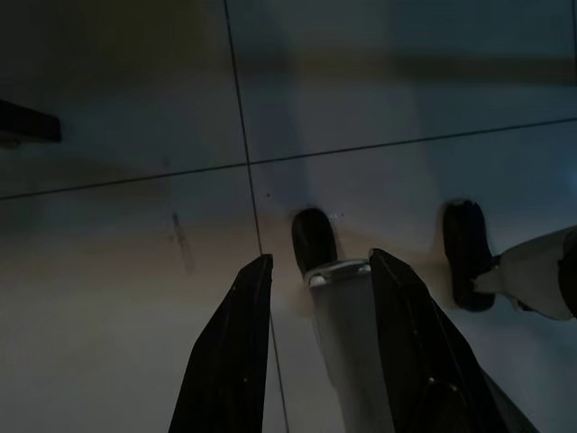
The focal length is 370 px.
point x=249, y=267/point x=250, y=152 closer to camera	point x=249, y=267
point x=478, y=302 distance from viewpoint (mm)	646
point x=249, y=267 ↔ point x=239, y=21 distance (mm)	639
range delta point x=61, y=142 minus point x=235, y=290 (mm)	559
point x=239, y=21 distance to camera (mm)	629
point x=562, y=239 distance from viewpoint (mm)	377
